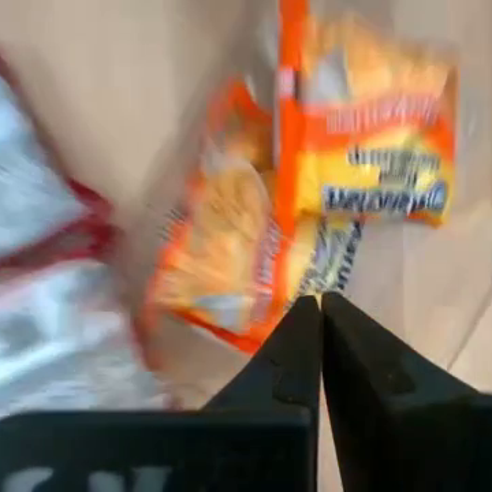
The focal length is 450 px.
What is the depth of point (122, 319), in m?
0.24
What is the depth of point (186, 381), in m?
0.28
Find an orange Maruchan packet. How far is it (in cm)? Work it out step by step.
Location: (368, 86)
Edges: (364, 217), (369, 27)
Size in pixels = √((369 - 364)² + (217 - 27)²) = 190 px
Real size ≈ 9.3 cm
Distance = focal length · real size / size in pixels = 450 · 9.3 / 190 = 22.0 cm
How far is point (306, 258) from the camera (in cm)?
23.5
